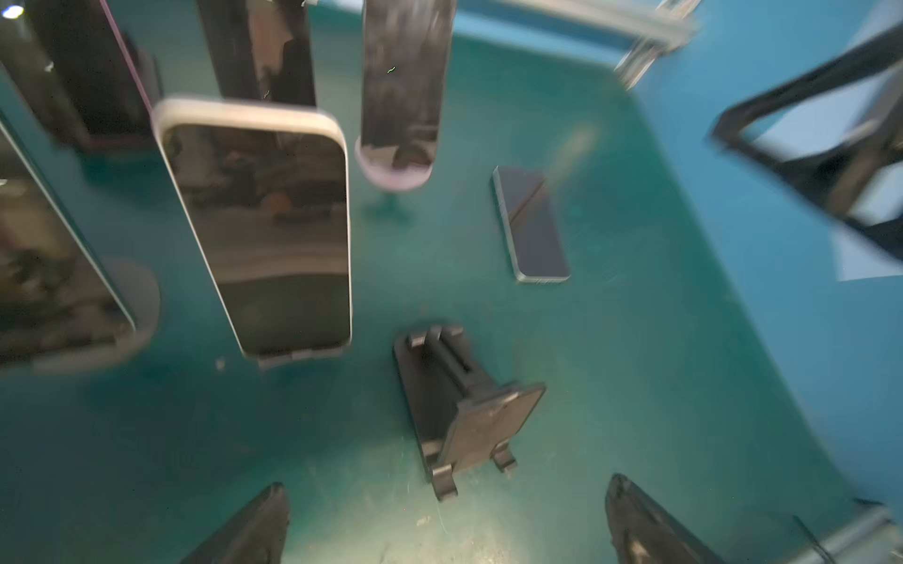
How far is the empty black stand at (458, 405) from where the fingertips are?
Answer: 3.7 in
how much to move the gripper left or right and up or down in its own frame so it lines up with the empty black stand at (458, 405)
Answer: right by 0.4 in; down by 1.7 in
